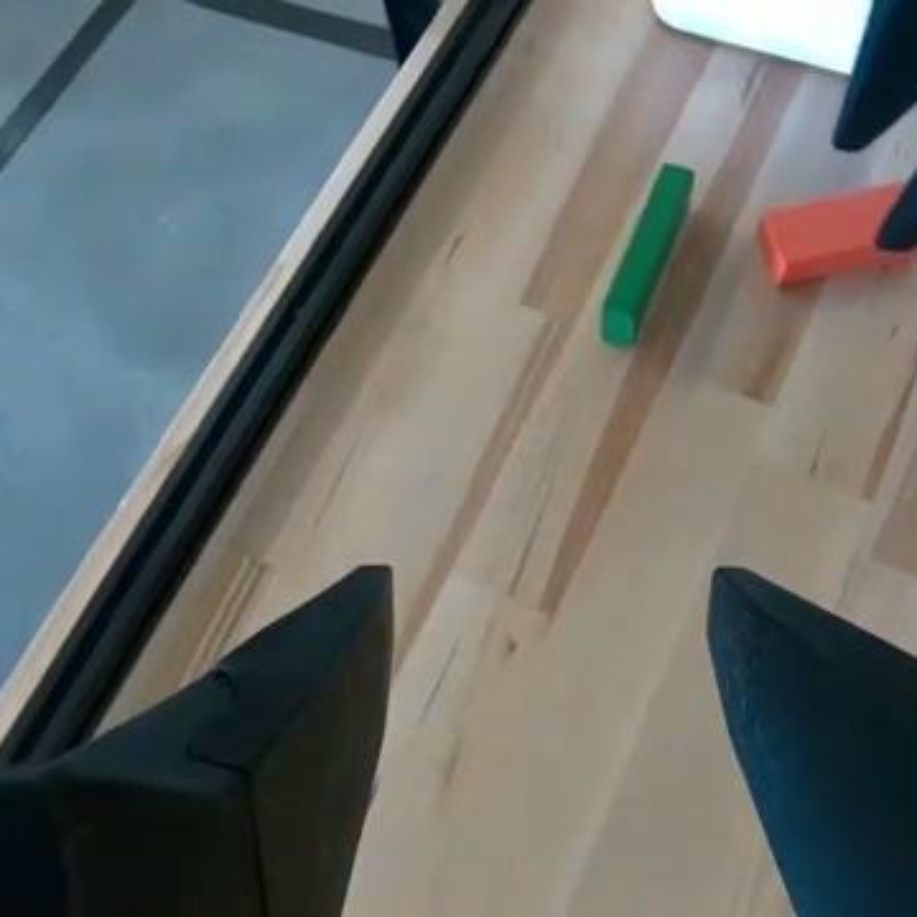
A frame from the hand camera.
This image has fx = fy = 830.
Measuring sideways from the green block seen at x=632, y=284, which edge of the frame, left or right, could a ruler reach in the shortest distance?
Right.
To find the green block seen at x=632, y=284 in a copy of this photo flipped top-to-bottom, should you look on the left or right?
Right.
